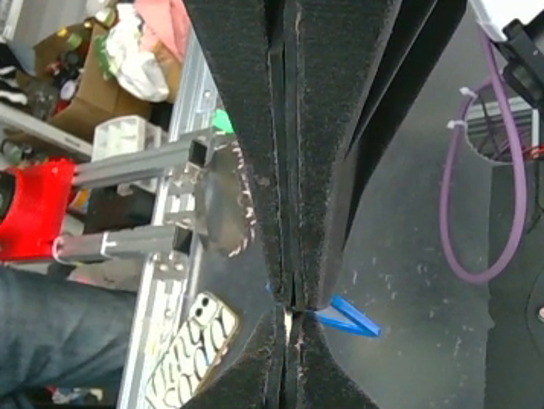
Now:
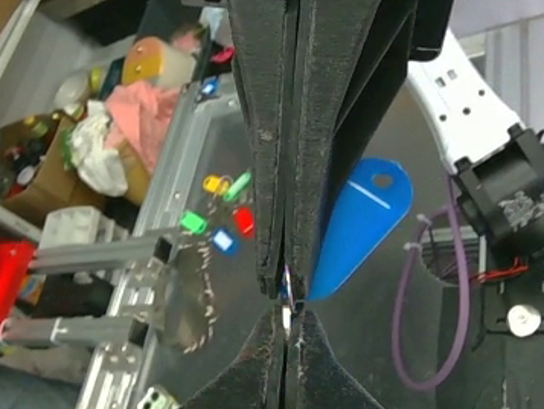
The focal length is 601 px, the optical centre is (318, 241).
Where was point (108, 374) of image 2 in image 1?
[160, 283]
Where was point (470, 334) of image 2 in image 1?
[526, 221]
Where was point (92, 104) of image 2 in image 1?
[121, 7]
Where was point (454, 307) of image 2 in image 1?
[509, 192]
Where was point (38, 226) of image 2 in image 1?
[88, 140]
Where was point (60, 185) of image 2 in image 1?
[102, 96]
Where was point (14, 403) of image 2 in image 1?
[83, 315]
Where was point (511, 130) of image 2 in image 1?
out of view
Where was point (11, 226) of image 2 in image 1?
[62, 143]
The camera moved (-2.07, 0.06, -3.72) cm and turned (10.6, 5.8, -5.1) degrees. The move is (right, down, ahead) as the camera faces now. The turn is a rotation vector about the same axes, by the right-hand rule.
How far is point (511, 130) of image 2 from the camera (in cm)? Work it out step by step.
Same point in image 1: out of view, so can't triangulate
Depth ≈ 45.5 cm
